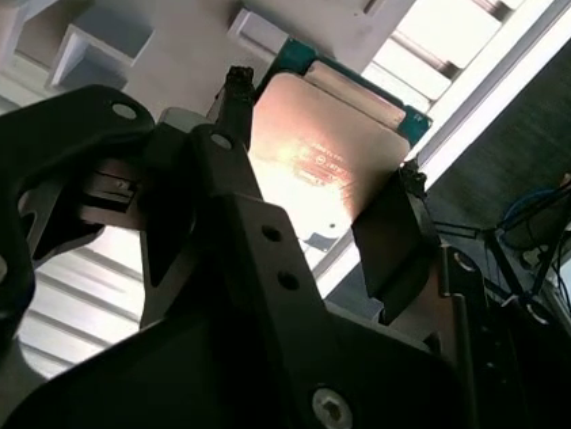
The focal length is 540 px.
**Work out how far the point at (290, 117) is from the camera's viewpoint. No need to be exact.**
14 cm

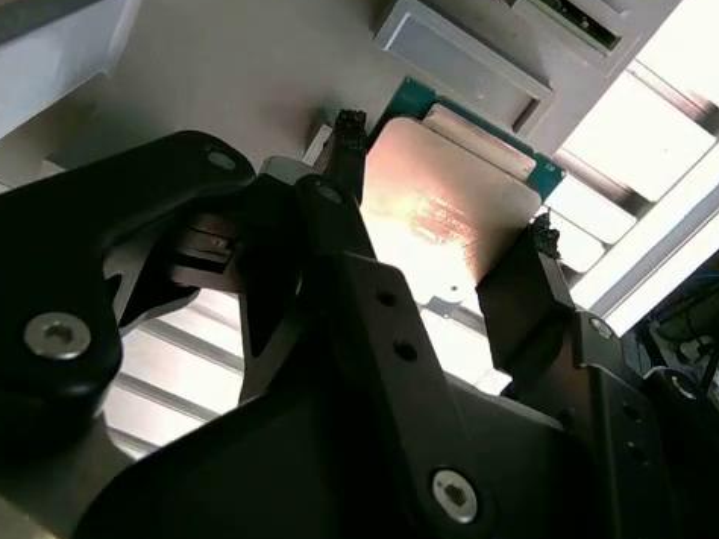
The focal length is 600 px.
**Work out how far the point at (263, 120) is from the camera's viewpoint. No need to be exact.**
21 cm

